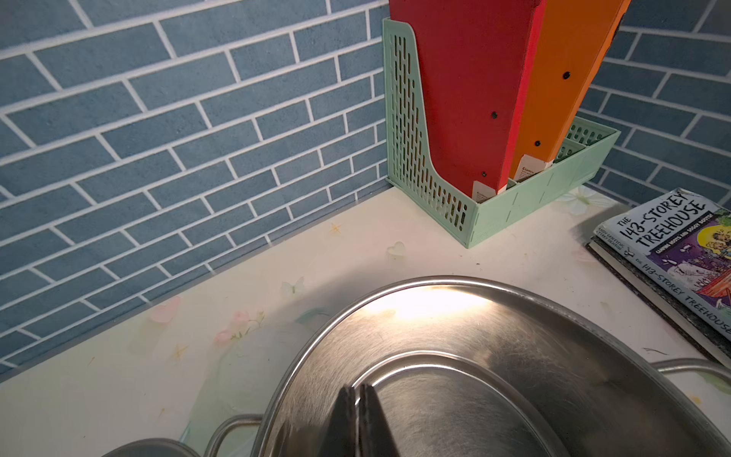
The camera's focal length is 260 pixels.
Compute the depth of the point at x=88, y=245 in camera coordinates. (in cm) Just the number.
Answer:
38.7
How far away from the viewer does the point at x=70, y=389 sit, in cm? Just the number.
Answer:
38.3
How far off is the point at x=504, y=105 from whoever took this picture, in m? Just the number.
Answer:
0.299
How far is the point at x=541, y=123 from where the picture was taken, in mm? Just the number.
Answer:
388
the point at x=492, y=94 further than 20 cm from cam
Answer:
yes
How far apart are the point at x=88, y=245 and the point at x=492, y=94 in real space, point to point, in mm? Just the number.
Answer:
597
